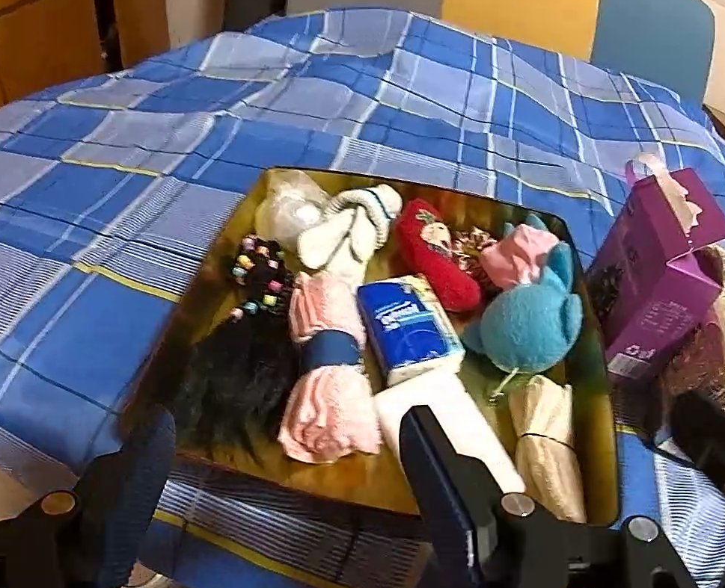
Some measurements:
[request] Depth difference? the point at (633, 84) vs. the point at (194, 480).
[reply] Subtracting the depth of the point at (194, 480) from that of the point at (633, 84) gives 59.5 cm.
[request] How far is the point at (426, 63) from me, looking through this camera?
[reply] The point at (426, 63) lies at roughly 70.0 cm from the camera.
[request] Between the point at (361, 107) and the point at (630, 63), which is nearer the lens?
[reply] Of the point at (630, 63) and the point at (361, 107), the lower depth value goes to the point at (361, 107).
[request] Which sits closer to the camera, the point at (208, 394) or the point at (556, 92), in this frame?
[reply] Comparing the point at (208, 394) with the point at (556, 92), the nearer to the camera is the point at (208, 394).
